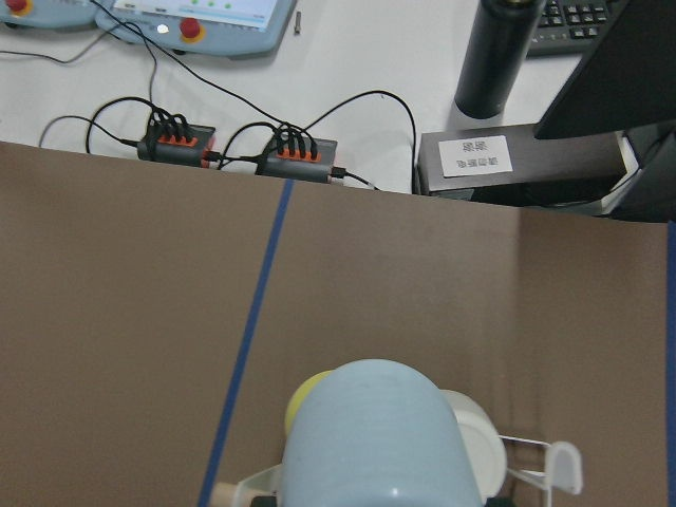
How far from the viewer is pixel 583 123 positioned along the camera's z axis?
1.588ft

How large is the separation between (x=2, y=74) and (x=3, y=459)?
606 millimetres

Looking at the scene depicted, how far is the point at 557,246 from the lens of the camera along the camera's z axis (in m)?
0.497

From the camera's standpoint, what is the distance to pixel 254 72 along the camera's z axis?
0.731 metres

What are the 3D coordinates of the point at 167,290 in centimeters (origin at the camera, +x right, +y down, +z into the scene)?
(-17.9, 4.1, 51.0)

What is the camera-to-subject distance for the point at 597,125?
492 millimetres

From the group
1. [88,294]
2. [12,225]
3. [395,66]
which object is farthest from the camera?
[395,66]

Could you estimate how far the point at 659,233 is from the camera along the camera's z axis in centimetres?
49.3

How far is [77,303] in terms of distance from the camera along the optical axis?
0.512 m

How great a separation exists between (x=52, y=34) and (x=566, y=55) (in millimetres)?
800

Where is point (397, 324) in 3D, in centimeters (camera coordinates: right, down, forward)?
(5.7, 7.2, 48.0)

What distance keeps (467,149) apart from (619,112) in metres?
0.163

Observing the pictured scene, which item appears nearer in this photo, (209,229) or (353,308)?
(353,308)

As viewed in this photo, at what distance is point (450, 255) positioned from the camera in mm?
502

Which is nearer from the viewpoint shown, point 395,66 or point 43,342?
point 43,342

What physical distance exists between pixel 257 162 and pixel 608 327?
45.2 centimetres

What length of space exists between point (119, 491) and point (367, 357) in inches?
10.09

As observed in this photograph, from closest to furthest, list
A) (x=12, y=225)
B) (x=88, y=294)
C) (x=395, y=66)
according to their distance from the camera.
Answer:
(x=88, y=294)
(x=12, y=225)
(x=395, y=66)

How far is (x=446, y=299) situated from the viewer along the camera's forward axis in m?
0.486

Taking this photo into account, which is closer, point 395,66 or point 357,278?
point 357,278

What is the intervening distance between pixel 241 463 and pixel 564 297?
13.58 inches

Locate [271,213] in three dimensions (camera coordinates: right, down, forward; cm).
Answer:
(-7.3, -4.1, 53.3)

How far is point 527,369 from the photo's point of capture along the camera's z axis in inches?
18.00
